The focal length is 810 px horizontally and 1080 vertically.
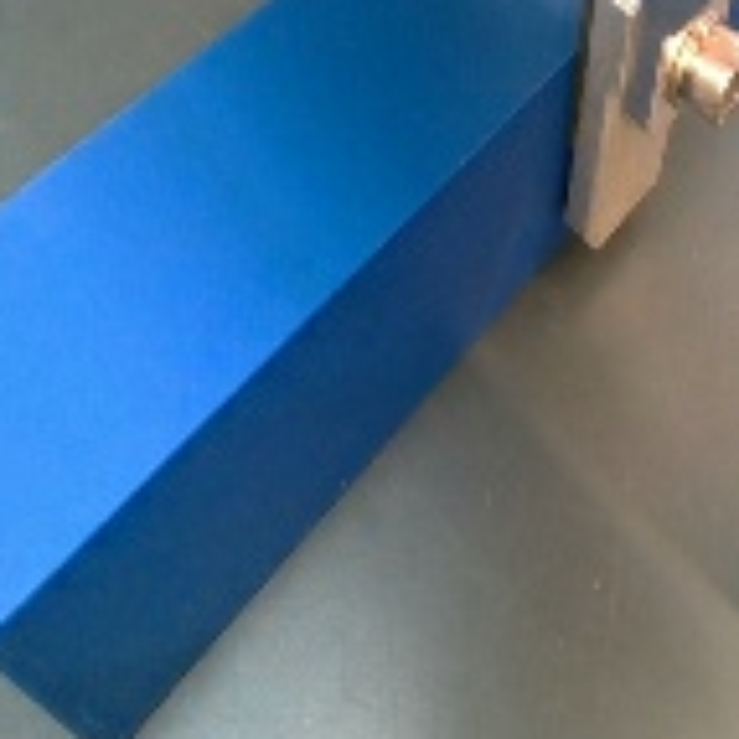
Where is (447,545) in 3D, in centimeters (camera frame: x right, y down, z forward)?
(1.2, 1.9, 12.2)

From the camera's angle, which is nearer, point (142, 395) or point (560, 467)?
point (142, 395)

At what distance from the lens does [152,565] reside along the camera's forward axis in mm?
109

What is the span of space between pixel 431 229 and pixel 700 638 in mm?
59

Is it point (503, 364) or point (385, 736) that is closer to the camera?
point (385, 736)

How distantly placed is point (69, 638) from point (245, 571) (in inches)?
1.06

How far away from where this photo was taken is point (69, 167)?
118 millimetres

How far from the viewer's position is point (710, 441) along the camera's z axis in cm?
12.5

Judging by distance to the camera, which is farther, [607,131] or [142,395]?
[607,131]

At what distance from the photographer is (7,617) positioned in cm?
9.3

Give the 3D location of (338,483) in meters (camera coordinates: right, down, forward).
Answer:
(-0.004, 0.013, 0.128)

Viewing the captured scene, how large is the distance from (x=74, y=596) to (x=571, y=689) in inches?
2.54

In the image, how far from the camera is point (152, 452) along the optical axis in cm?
10.0

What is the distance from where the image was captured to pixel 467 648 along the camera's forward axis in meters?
0.116

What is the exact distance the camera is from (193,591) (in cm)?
12.1

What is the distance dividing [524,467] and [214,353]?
5.0 centimetres

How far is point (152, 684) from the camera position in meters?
0.118

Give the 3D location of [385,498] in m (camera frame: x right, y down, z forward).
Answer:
(0.003, 0.015, 0.126)

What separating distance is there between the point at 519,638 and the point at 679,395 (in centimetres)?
4.1

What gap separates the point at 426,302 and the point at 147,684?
0.187 feet

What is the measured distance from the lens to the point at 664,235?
141mm
